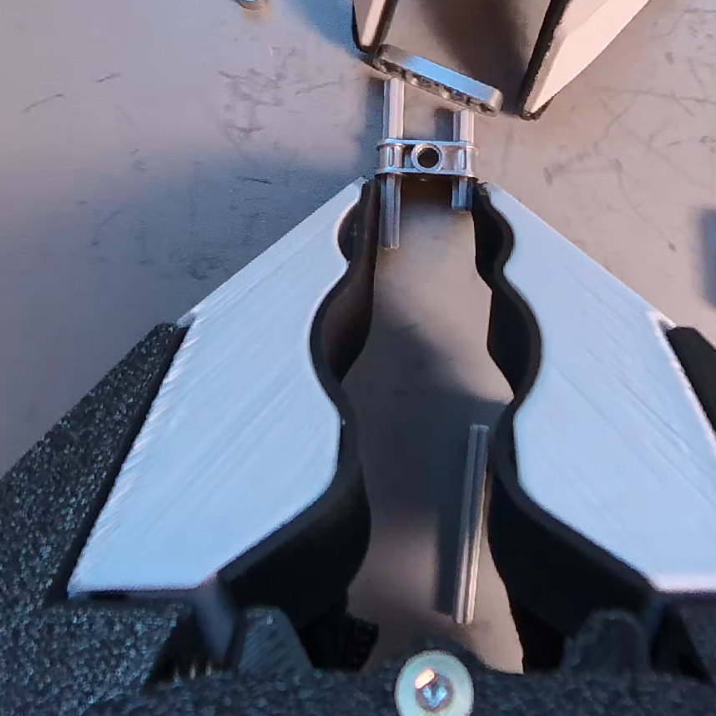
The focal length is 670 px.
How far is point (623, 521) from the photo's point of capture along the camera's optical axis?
0.228ft

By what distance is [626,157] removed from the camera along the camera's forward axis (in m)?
0.15

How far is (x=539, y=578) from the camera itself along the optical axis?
2.95 inches

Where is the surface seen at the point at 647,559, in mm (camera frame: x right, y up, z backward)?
(29, -19, -66)

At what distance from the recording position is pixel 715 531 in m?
0.07

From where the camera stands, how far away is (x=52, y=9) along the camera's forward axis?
15.8 cm

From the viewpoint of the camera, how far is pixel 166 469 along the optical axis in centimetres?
8.0

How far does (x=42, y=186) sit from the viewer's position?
0.16 metres

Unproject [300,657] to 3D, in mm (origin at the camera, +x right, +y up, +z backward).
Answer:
(-4, -25, -63)

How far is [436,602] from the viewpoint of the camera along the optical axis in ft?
0.49

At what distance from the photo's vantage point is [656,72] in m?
0.15

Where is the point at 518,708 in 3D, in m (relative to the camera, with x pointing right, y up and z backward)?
(0.013, -0.026, -0.054)
